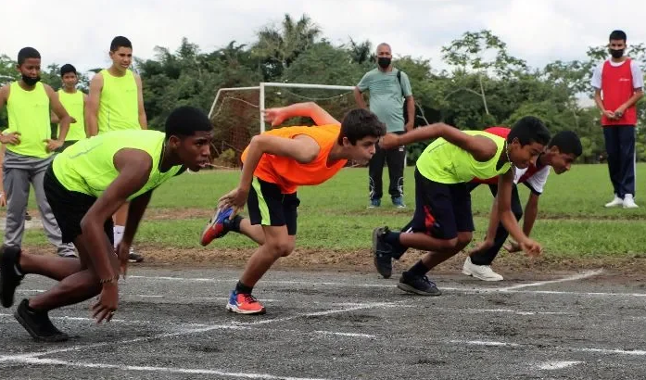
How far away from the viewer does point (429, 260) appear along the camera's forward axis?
895 centimetres

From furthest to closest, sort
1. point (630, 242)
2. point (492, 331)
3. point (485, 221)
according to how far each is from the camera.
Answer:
point (485, 221)
point (630, 242)
point (492, 331)

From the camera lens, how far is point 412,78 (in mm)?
64416

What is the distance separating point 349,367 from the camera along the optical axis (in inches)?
228

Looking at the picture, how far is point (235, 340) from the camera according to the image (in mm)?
6658

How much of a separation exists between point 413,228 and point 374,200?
767 centimetres

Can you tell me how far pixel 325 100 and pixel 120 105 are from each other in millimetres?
24742

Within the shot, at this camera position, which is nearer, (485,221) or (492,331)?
(492,331)

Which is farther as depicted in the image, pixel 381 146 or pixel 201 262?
pixel 201 262

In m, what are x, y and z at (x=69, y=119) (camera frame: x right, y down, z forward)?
(-2.67, -0.75, 11.73)

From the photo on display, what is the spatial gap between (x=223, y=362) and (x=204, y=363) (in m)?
0.10

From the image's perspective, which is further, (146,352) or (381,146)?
(381,146)

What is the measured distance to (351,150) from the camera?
24.4ft

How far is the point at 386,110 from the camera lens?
16.3 m

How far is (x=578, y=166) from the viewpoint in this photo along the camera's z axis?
3820 centimetres

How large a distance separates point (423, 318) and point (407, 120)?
9.01 m

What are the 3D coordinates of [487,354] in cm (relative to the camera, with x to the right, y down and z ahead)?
(90, 91, 613)

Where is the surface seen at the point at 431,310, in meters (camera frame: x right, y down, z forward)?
(0.77, 0.86, 7.89)

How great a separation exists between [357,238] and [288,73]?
44.2 m

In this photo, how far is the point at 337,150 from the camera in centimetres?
752

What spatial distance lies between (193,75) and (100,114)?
5013cm

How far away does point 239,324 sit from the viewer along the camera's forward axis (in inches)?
288

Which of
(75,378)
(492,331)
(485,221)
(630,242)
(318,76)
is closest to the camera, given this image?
(75,378)
